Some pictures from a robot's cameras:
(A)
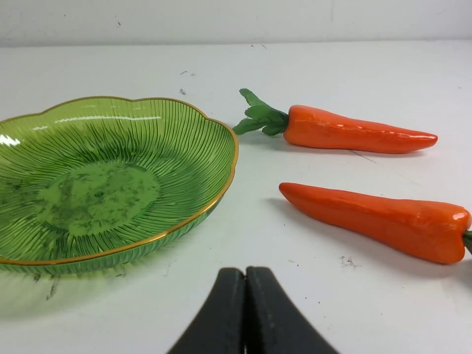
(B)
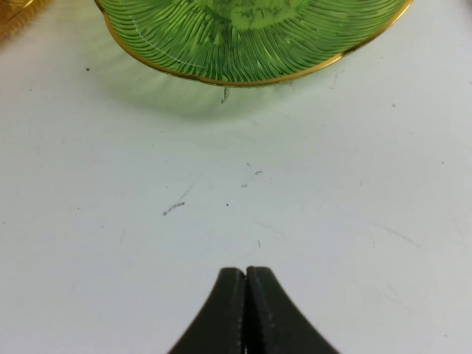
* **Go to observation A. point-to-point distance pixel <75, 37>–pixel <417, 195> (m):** 0.557
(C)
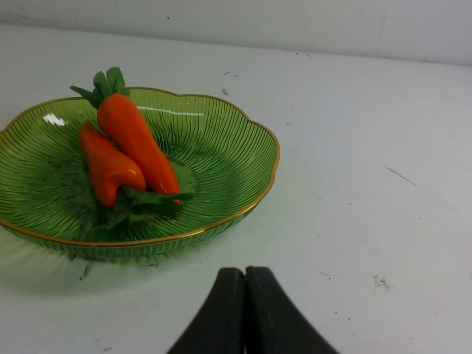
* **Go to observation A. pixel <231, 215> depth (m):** 0.364
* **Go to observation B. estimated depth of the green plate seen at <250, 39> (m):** 0.332
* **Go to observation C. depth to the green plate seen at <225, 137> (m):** 0.429
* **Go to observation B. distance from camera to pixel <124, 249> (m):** 0.297
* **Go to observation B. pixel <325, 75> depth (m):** 0.315
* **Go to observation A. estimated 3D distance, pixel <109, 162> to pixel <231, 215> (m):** 0.143
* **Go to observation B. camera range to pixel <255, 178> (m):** 0.299
